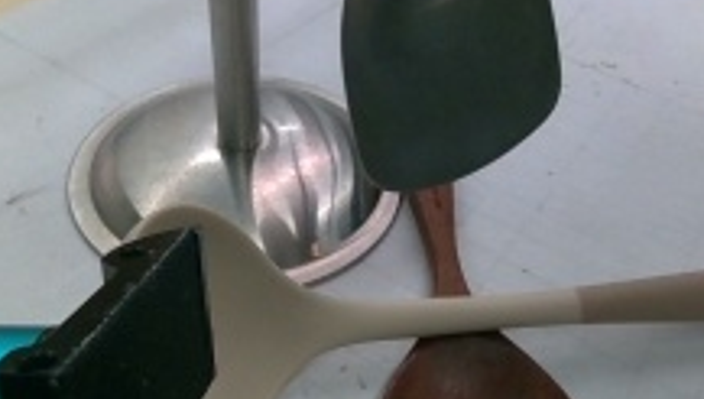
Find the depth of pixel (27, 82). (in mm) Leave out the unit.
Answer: 368
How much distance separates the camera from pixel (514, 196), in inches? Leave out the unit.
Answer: 13.2
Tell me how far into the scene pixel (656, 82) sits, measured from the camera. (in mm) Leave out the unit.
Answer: 419
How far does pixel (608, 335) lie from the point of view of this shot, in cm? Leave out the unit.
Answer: 27.8
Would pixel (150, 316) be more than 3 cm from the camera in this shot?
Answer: Yes
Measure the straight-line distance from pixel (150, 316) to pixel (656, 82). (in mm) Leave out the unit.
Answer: 406
